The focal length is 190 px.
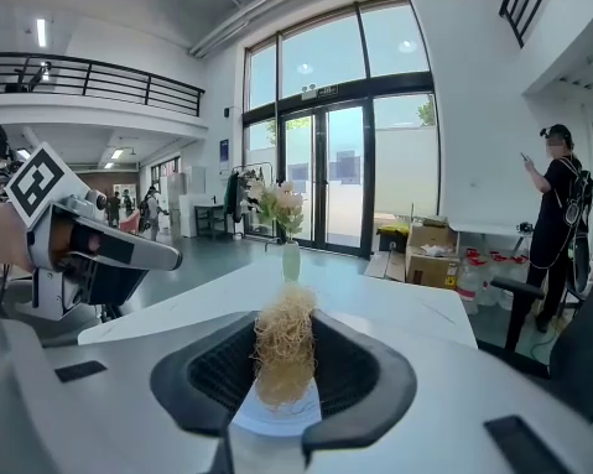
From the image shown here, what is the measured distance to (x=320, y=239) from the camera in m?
3.056

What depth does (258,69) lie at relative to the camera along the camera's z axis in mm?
2959

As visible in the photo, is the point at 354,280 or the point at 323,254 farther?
the point at 323,254

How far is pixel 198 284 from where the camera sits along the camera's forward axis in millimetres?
2050

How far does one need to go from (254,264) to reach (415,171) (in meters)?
2.494

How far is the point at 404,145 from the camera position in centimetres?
218.8

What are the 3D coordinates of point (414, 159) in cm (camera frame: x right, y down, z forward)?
(159.7, -101.3, 216.3)

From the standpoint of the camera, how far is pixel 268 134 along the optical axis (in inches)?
124.15

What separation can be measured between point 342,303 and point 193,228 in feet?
13.929

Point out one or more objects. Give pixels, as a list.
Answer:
- plate (277, 415)
- sponge (285, 357)

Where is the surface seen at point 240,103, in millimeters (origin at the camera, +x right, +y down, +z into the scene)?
(-1136, -2746, 3187)

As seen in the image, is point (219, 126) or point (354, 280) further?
point (219, 126)

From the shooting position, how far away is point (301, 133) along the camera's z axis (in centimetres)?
285.1

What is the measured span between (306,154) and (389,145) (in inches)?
51.05

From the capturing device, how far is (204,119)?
11.567 ft

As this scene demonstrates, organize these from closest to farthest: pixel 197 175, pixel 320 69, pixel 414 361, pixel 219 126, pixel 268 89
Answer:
1. pixel 414 361
2. pixel 320 69
3. pixel 268 89
4. pixel 219 126
5. pixel 197 175

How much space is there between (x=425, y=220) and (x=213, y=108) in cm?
446.5

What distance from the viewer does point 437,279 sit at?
147.8 cm
